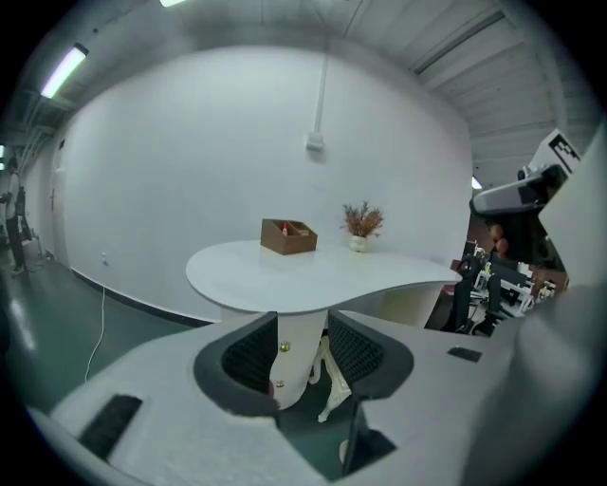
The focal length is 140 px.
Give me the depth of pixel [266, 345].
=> Roughly 92 mm from the viewpoint.
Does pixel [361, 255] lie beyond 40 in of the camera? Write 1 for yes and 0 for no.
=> 0
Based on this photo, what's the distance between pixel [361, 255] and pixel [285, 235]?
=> The distance is about 406 mm.
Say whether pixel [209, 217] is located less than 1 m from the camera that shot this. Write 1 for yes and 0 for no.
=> 1
